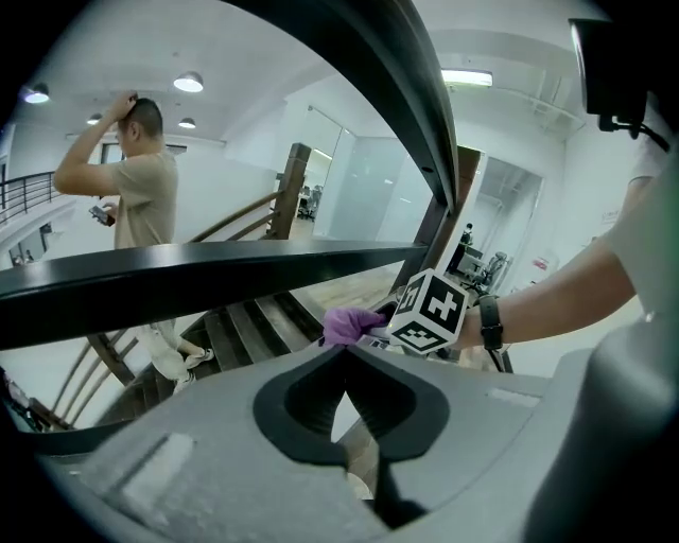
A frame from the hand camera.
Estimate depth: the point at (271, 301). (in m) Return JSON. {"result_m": 1.32}
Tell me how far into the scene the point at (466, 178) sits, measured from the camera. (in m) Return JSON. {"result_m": 0.52}
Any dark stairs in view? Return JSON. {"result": true}
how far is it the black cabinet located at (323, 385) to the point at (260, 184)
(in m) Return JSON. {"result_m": null}
